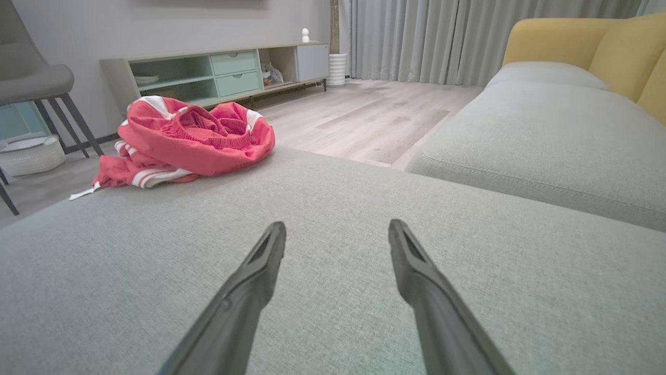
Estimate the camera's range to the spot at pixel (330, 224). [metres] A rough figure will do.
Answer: About 0.26 m
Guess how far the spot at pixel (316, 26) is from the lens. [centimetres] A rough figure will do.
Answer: About 302 cm
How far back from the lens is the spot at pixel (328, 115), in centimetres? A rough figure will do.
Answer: About 211 cm
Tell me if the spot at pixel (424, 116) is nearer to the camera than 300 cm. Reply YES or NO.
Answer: YES
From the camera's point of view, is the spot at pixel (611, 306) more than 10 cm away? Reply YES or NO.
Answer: YES
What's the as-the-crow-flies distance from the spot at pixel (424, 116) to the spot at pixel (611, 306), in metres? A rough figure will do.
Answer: About 2.04 m
